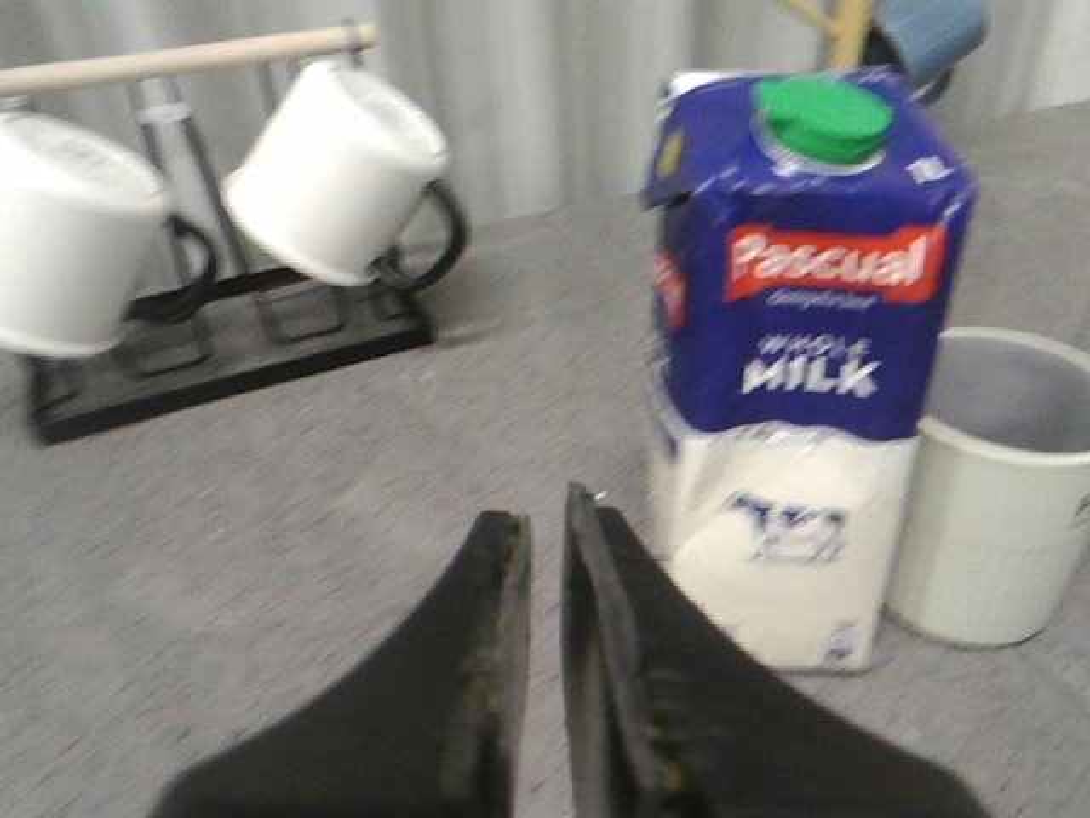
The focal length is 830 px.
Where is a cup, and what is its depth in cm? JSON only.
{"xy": [997, 518], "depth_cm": 27.7}
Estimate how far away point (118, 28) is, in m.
0.521
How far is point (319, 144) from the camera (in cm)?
40.6
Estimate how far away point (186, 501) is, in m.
0.411
